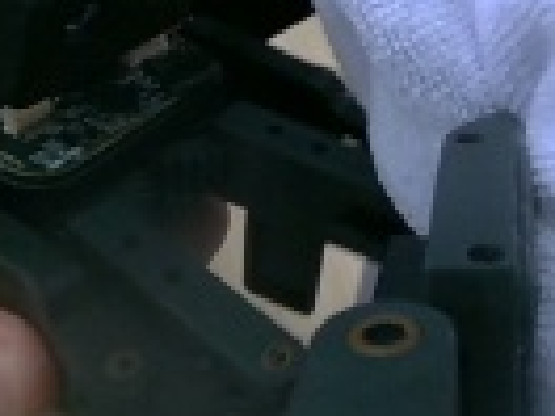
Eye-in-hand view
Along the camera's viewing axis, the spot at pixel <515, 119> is 108 millimeters out.
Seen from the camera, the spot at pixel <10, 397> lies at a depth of 158 millimeters.
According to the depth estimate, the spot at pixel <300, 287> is 209 millimeters from the camera.
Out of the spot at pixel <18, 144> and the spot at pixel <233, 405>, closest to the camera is the spot at pixel <233, 405>.
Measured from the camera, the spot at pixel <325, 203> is 189 millimeters away.
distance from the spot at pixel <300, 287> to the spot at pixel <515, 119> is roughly 107 millimeters
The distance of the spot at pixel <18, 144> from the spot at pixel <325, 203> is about 56 millimeters.
